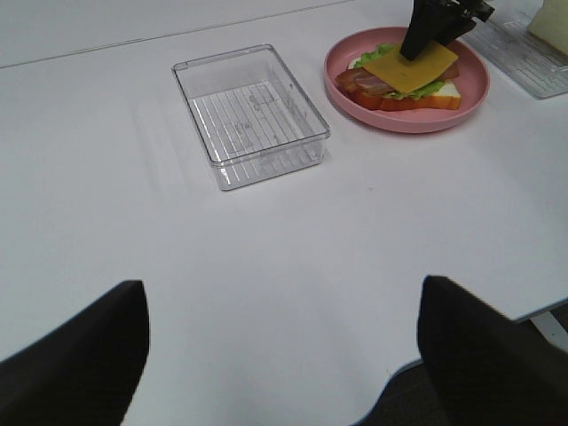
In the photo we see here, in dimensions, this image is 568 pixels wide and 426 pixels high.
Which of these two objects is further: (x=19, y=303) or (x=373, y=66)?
(x=373, y=66)

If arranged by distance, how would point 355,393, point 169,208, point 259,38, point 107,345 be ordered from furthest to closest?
point 259,38, point 169,208, point 355,393, point 107,345

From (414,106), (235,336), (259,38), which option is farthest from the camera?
(259,38)

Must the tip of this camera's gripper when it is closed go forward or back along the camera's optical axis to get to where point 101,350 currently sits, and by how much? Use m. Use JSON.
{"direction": "back", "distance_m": 0.029}

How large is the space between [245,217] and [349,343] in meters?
0.16

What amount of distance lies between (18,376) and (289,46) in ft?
2.11

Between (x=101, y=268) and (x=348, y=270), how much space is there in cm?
23.0

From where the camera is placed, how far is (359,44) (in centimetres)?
63.1

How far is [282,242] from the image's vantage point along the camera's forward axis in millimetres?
430

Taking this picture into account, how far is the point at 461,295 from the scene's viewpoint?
10.4 cm

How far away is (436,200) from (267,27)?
1.328 feet

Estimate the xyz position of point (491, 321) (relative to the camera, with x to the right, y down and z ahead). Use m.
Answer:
(0.043, 0.027, 0.092)

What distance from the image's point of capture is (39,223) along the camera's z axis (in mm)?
446

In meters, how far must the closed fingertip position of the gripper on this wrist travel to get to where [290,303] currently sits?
0.27

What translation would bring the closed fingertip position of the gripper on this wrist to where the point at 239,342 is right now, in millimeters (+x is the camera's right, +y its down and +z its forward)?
(-36, 91, 244)

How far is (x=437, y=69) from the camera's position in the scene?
54.3 cm

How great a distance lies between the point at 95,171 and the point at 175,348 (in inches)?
9.24

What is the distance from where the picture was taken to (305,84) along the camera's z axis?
599mm

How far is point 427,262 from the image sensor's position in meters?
0.41

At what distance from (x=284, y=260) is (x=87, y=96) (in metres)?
0.36

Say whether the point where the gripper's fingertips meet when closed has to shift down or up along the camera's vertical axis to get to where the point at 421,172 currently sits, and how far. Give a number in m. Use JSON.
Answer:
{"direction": "up", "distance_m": 0.055}

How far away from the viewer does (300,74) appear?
61.4 centimetres

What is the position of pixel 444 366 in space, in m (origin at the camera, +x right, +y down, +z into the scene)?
(0.039, 0.041, 0.106)

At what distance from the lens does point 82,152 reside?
0.51 m

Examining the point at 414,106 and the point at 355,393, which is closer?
the point at 355,393

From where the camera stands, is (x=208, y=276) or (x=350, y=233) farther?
(x=350, y=233)

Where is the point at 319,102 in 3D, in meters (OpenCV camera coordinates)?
(0.049, -0.119, 0.574)
